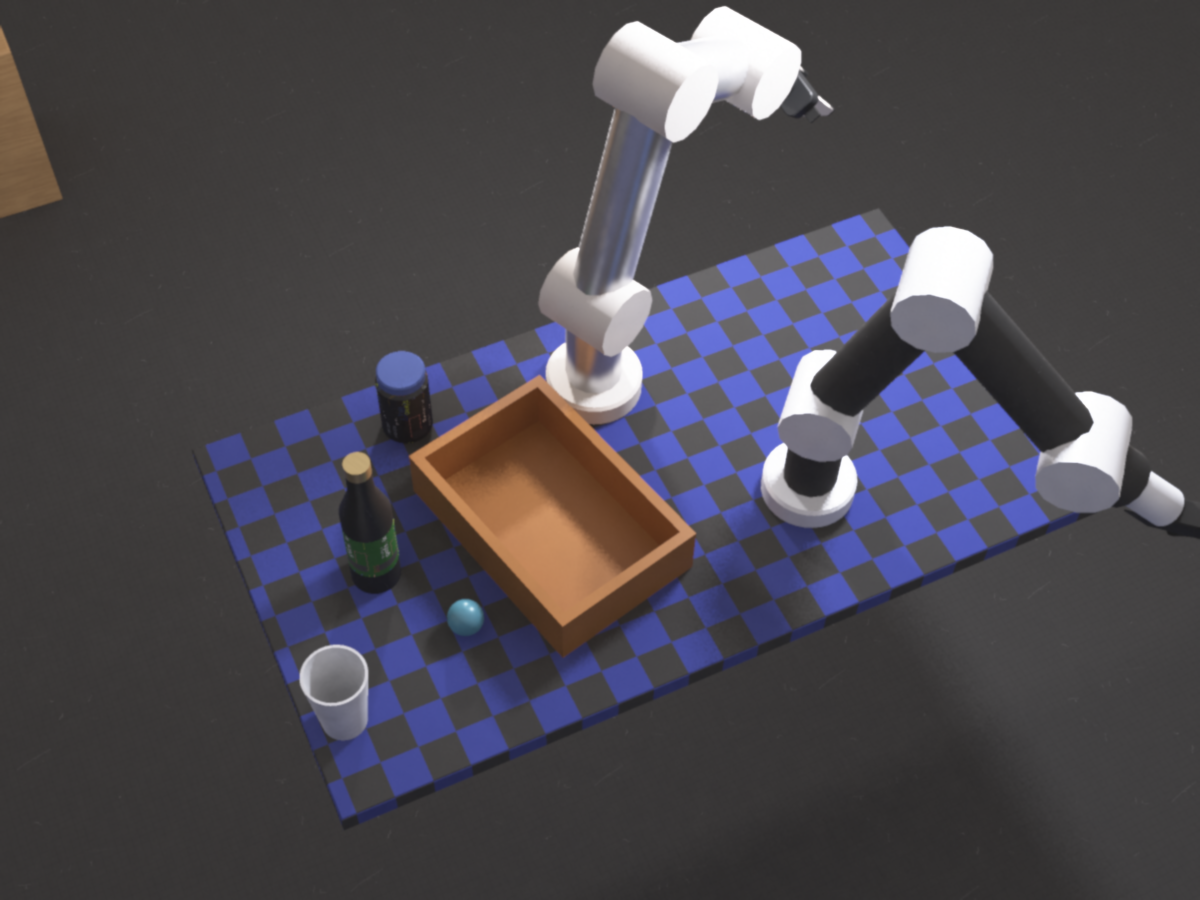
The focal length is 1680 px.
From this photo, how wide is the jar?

0.06 m.

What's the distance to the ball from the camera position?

1.95 m.

